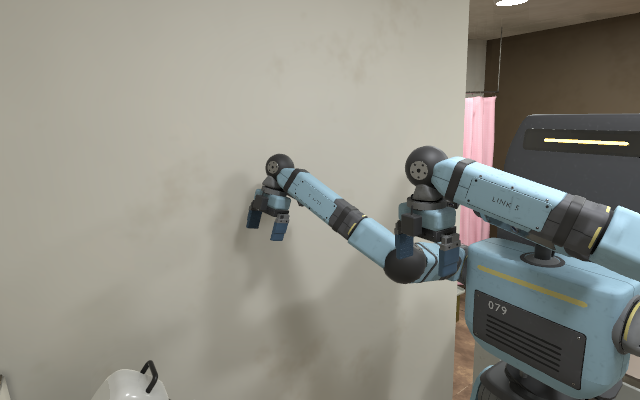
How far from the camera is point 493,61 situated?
13.736 feet

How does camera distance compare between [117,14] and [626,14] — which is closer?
[117,14]

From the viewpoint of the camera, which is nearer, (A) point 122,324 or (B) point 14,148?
(B) point 14,148

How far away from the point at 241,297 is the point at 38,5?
34.11 inches

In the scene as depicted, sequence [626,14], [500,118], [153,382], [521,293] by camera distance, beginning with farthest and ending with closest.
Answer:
[500,118] → [626,14] → [521,293] → [153,382]

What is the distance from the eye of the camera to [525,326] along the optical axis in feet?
3.274

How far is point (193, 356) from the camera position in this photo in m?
1.139

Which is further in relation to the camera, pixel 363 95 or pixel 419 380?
pixel 419 380

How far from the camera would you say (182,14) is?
3.173 feet

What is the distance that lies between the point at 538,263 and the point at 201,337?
0.935 metres

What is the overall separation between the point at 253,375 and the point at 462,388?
2.014 meters

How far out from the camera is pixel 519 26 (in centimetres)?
348.6

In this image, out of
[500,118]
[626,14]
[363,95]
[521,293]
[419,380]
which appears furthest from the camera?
[500,118]

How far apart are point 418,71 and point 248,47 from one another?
65.7 centimetres

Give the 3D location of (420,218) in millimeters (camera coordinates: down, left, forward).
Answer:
(32, -176, 686)

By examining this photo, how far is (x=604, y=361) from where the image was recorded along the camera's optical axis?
86.7 centimetres

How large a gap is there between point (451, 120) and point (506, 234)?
558 mm

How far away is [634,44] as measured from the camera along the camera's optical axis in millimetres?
3158

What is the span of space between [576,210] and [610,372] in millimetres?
575

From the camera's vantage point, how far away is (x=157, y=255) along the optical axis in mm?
1034

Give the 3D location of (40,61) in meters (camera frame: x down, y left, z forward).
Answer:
(-0.294, 0.593, 0.834)

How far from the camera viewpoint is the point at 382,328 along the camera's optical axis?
1555 mm

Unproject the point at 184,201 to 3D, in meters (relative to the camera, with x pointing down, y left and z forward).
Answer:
(0.004, 0.362, 1.048)
